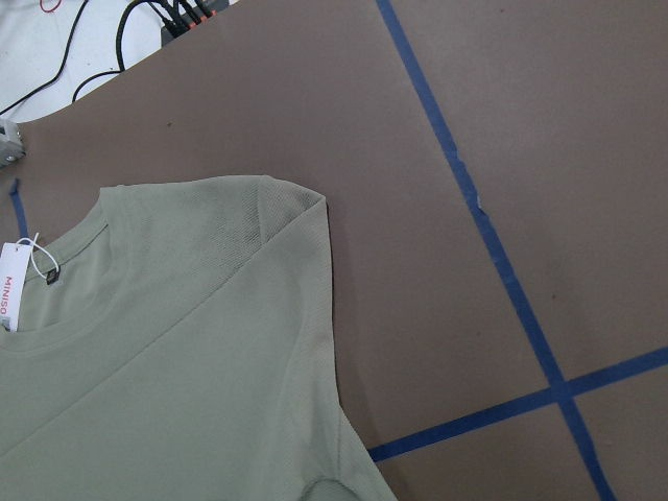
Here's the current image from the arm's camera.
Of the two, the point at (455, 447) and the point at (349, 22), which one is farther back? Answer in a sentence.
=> I'd go with the point at (349, 22).
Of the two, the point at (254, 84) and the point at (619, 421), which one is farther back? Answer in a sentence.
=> I'd go with the point at (254, 84).
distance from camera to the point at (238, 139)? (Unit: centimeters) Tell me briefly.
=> Estimated at 42 centimeters.
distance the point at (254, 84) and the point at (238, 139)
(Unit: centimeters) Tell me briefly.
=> 5 centimeters
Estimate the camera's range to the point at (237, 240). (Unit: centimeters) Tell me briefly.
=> Roughly 40 centimeters from the viewpoint.
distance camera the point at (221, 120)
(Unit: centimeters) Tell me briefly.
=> Around 42 centimeters.
